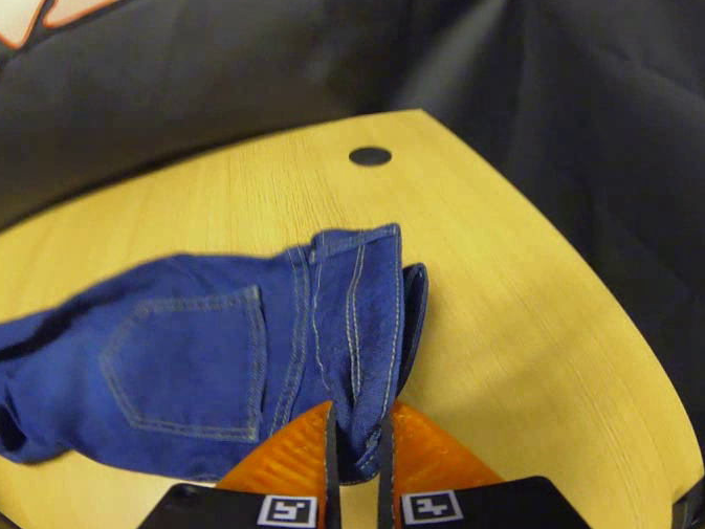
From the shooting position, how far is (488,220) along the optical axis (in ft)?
1.050

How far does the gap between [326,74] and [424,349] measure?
439mm

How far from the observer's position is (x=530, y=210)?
12.96 inches

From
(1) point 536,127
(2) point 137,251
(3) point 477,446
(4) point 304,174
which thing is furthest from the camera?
(1) point 536,127

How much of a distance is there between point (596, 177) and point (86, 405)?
2.754ft

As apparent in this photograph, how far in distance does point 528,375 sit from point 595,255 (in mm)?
617

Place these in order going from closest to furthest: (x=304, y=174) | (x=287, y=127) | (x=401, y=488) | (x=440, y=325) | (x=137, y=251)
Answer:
(x=401, y=488) → (x=440, y=325) → (x=137, y=251) → (x=304, y=174) → (x=287, y=127)

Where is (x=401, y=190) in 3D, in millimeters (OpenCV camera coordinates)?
(54, -92, 362)

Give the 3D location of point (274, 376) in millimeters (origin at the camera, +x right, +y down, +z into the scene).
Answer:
(-46, 76, 191)

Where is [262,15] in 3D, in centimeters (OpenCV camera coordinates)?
(-11.7, -36.2, 31.3)

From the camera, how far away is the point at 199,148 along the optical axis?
447mm

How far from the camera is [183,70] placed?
335 millimetres

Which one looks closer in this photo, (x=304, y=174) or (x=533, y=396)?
(x=533, y=396)

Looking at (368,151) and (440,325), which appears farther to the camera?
(368,151)

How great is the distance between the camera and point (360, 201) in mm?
350

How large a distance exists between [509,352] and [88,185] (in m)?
0.606

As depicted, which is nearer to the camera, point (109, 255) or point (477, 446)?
point (477, 446)

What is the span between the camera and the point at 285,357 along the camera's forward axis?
7.82 inches

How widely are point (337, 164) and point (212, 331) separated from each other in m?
0.282

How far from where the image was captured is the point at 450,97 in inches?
21.84

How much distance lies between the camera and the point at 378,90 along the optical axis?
487 mm

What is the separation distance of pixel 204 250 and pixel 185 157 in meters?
0.249

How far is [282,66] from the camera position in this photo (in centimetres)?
38.9
